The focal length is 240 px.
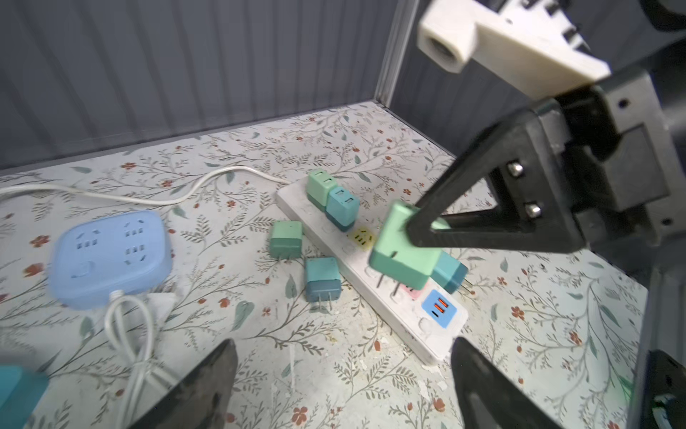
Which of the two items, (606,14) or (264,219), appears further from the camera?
(606,14)

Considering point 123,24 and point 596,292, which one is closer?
point 123,24

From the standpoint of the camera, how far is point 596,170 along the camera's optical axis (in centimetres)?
10.4

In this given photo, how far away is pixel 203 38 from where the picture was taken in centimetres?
42.6

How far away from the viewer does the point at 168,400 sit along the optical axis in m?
0.065

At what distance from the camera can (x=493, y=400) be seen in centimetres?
6.8

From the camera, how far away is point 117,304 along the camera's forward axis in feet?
0.783

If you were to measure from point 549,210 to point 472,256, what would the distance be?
1.004 ft

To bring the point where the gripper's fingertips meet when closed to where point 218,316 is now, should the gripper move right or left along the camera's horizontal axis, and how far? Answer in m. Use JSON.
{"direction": "left", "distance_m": 0.139}

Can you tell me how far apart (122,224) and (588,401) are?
582mm

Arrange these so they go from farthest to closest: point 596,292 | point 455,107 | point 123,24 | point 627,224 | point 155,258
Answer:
point 455,107
point 596,292
point 123,24
point 155,258
point 627,224

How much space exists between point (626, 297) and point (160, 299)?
0.676 m

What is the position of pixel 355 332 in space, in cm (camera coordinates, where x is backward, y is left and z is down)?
(-28.5, -1.4, 13.1)

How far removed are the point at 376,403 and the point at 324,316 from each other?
0.320 ft

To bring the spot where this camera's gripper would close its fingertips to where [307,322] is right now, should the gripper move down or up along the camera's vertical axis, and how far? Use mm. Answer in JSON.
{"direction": "down", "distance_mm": 68}

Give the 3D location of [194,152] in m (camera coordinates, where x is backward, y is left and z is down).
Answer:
(-0.441, 0.274, -0.106)

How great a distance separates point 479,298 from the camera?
346mm

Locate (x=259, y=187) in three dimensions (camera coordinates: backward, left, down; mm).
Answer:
(-414, 144, -43)

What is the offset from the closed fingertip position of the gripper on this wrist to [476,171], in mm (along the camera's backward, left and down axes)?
(-34, -71, -72)

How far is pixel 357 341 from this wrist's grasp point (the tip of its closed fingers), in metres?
0.205

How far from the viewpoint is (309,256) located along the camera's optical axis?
13.49 inches

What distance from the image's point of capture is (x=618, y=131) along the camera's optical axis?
91mm

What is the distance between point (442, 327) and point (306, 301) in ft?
0.533

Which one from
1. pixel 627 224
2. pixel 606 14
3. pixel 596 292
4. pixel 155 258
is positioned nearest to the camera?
pixel 627 224

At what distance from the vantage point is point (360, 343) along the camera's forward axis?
0.278 meters

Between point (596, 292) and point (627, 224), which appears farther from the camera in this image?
point (596, 292)

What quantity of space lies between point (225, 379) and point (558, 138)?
6.66 inches
